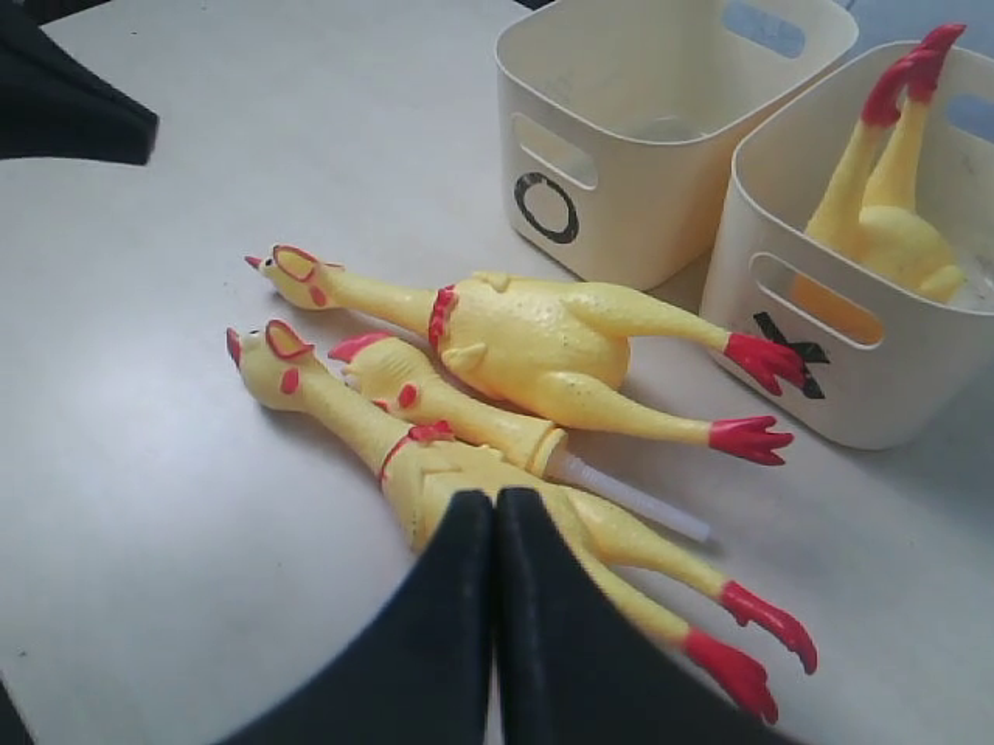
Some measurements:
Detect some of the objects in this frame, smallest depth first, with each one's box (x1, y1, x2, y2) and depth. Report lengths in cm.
yellow rubber chicken: [227, 320, 817, 722]; 40.0 cm
white plastic bin: [700, 42, 994, 450]; 43.1 cm
yellow rubber chicken: [792, 25, 966, 343]; 44.0 cm
yellow rubber chicken: [247, 245, 805, 466]; 44.9 cm
rubber chicken head stick: [227, 321, 326, 411]; 47.1 cm
yellow rubber chicken: [329, 332, 710, 542]; 48.7 cm
rubber chicken head stick: [245, 245, 342, 310]; 51.9 cm
white plastic bin: [495, 0, 857, 290]; 67.9 cm

